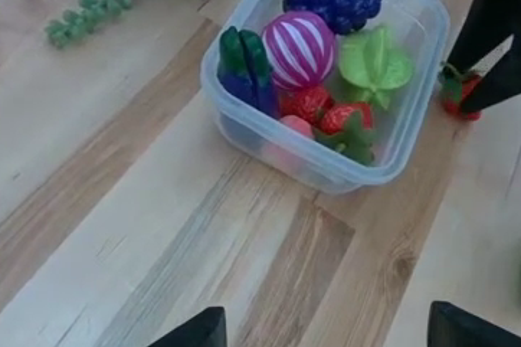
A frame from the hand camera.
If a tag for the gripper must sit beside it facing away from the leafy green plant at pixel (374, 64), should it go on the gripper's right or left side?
left
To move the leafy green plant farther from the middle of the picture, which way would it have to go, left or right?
right
